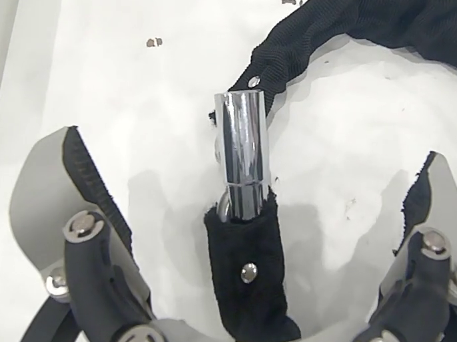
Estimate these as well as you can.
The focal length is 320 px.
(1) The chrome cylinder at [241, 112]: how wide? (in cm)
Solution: about 1.9 centimetres
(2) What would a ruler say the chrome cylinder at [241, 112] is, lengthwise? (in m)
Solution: about 0.047 metres
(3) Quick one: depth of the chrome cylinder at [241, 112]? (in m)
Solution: about 0.116 metres
